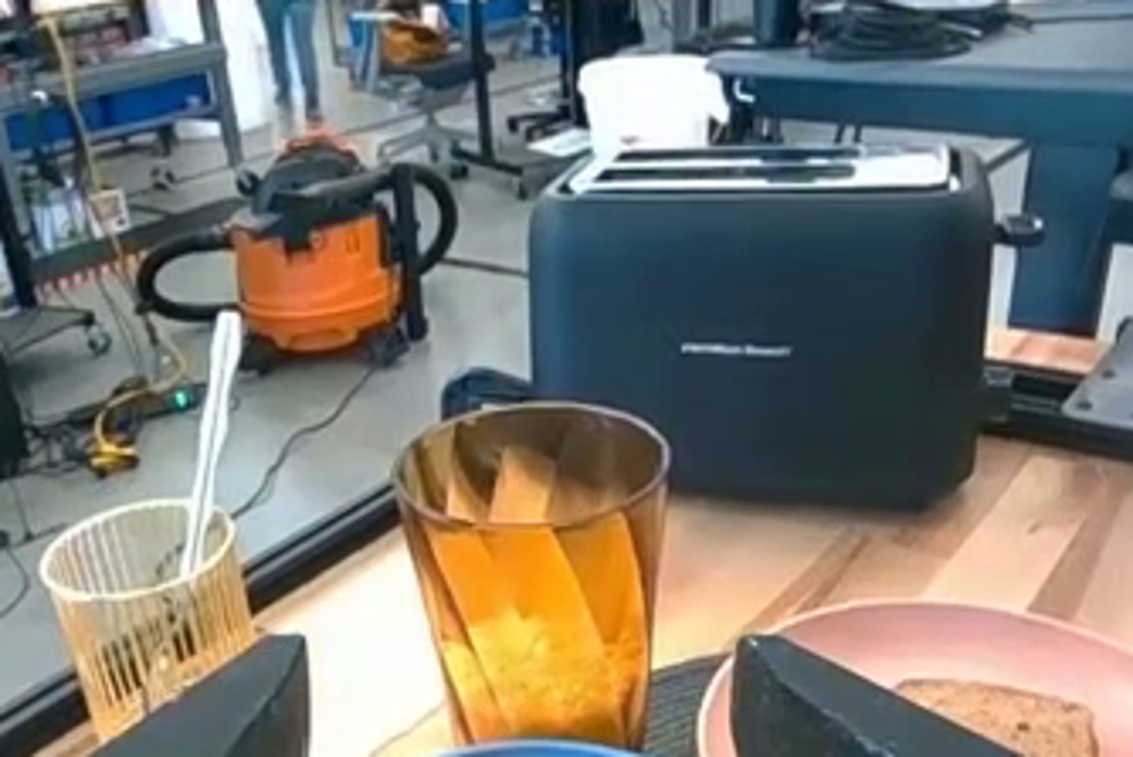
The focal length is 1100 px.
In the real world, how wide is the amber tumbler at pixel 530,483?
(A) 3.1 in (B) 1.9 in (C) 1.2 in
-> (A) 3.1 in
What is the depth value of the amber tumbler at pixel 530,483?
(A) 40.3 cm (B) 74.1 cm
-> (A) 40.3 cm
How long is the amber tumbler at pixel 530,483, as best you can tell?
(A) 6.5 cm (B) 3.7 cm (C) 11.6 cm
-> (C) 11.6 cm
